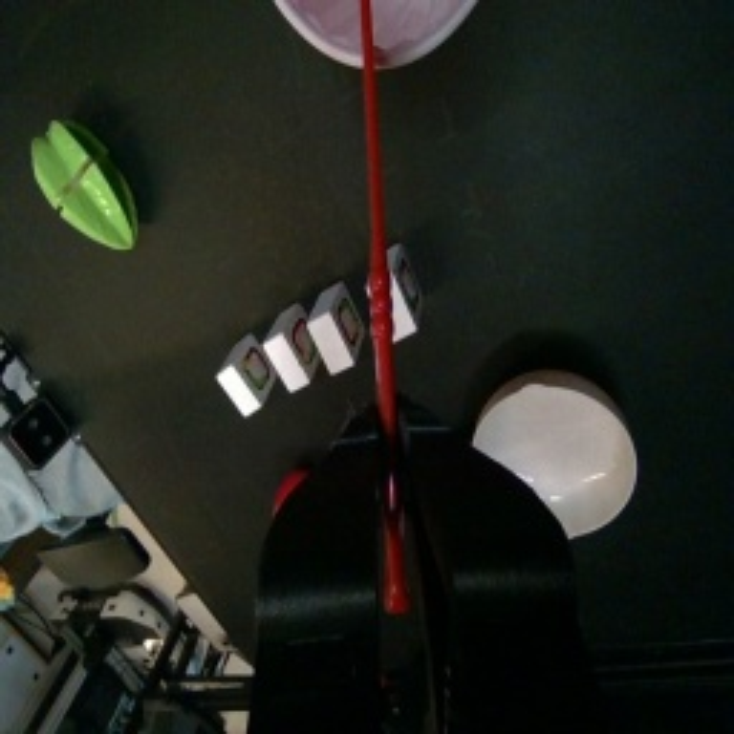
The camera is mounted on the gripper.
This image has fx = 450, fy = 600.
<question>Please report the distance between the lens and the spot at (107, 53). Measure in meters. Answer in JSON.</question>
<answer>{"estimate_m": 0.303}</answer>
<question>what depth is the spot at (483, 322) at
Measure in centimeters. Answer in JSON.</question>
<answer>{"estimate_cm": 32.5}</answer>
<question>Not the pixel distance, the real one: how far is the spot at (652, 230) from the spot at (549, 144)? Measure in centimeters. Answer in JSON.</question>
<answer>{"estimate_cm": 7.7}</answer>
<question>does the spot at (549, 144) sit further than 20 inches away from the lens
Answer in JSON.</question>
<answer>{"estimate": false}</answer>
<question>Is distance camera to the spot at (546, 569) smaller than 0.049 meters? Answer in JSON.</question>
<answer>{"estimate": false}</answer>
